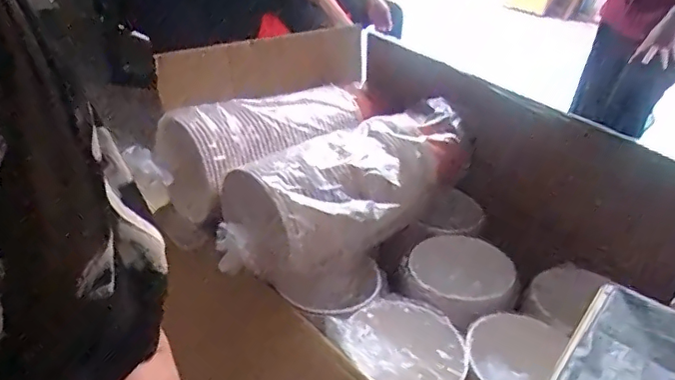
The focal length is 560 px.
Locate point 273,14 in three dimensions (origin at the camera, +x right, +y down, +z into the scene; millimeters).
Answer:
(-170, -463, 1487)

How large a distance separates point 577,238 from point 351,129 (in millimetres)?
556

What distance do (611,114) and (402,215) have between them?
12.77 inches

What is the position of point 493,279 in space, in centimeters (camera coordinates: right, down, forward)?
(22.9, 13.1, 82.7)

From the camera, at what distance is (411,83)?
999mm

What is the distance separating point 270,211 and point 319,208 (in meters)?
0.063

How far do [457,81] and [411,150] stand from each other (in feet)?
0.460

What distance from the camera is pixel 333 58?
1.015 meters

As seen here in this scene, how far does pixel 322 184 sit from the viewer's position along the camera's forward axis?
2.442ft

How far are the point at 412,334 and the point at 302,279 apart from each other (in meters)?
0.169

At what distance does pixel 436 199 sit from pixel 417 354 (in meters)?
0.278

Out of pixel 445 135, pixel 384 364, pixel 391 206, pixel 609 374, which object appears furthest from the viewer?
pixel 445 135

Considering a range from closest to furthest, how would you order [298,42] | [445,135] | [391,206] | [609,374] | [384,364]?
[609,374], [384,364], [391,206], [445,135], [298,42]

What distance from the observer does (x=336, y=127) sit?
862mm

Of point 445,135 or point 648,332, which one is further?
point 445,135

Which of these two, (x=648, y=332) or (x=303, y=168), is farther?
(x=303, y=168)

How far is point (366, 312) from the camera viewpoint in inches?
30.38

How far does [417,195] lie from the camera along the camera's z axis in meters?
0.868

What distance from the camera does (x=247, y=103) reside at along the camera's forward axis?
2.773 feet

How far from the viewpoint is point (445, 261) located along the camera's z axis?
2.866ft

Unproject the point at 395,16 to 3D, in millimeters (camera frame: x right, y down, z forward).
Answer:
(192, -571, 1855)

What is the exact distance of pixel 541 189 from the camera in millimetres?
1107

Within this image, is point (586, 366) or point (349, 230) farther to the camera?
point (349, 230)
